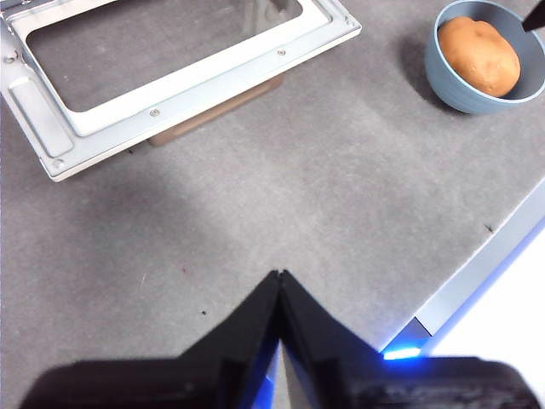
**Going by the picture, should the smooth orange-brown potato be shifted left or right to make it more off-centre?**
right

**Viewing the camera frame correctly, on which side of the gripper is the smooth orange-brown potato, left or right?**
right

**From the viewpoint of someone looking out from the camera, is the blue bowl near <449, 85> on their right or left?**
right

